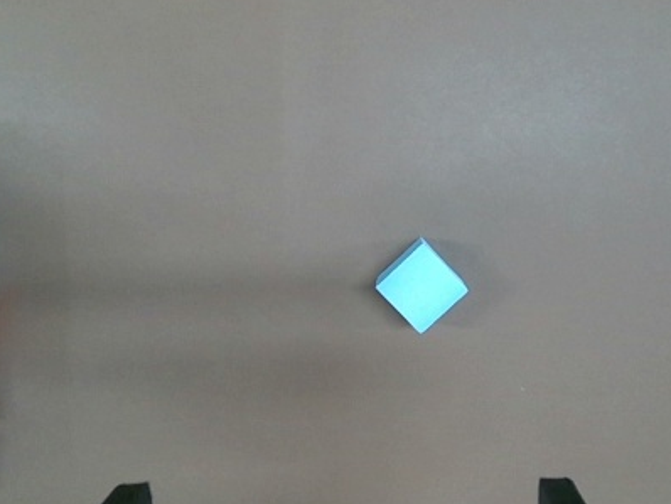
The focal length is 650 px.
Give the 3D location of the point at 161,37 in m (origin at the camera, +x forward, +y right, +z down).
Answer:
(0.643, -0.167, -0.206)

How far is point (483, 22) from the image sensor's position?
1.988ft

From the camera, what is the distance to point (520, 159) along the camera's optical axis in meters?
0.618

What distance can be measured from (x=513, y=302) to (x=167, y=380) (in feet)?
1.184

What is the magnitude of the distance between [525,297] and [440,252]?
0.313 ft

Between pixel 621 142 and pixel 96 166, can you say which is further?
pixel 96 166

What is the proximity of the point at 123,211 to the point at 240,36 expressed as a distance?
0.681 ft

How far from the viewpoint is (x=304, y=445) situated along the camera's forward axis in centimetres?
67.9

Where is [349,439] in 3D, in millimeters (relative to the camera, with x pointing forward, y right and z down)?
(673, 16, 193)

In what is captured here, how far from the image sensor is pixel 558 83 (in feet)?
1.984

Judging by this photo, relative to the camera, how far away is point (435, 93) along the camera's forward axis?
61.9cm

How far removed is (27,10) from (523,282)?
550 millimetres

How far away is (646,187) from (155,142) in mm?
480

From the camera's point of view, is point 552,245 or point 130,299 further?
point 130,299

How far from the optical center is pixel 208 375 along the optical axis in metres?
0.681

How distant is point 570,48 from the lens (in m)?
0.600

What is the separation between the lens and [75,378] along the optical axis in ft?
2.289

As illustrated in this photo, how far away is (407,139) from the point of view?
0.628 m

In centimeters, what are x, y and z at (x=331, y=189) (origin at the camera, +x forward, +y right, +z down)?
(64.2, -0.3, -6.1)

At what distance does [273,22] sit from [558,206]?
1.070 ft

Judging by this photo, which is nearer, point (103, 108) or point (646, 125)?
point (646, 125)
